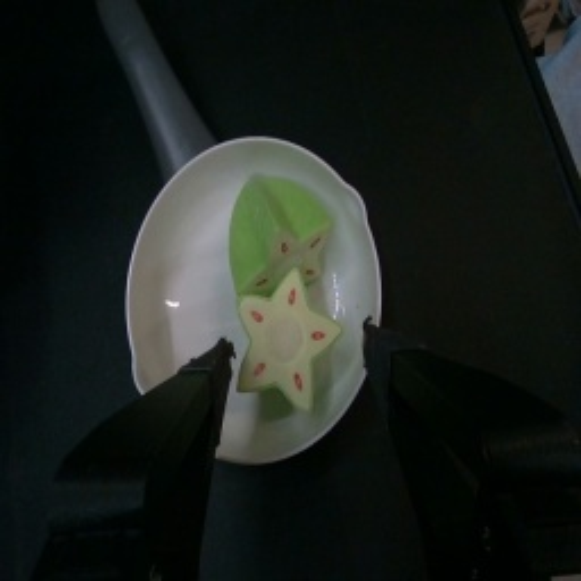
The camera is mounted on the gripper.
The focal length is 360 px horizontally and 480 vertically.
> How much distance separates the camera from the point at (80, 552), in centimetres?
Depth: 6.9 cm.
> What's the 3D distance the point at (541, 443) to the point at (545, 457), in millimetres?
Just about 2 mm.
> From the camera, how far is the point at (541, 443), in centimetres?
7.2 cm from the camera.
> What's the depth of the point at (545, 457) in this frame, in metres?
Roughly 0.072 m.
